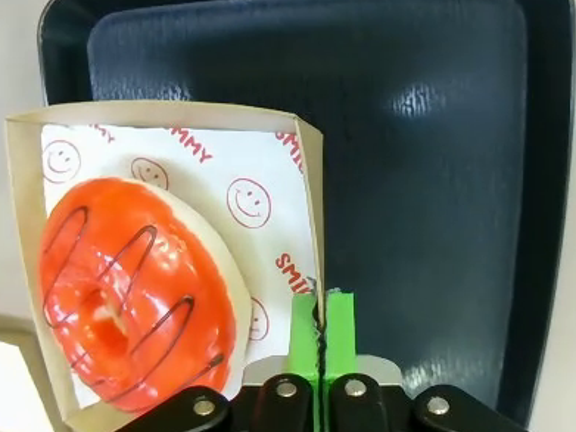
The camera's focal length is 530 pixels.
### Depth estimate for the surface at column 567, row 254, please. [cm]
30.6 centimetres.

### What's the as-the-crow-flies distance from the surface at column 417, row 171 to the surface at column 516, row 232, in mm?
72 millimetres.

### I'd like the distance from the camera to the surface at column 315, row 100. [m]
0.287 metres.

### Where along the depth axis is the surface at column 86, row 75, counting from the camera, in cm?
29.3 centimetres.

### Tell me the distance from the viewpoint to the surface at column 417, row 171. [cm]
29.4 centimetres.

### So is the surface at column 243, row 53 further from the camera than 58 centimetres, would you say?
Nope.

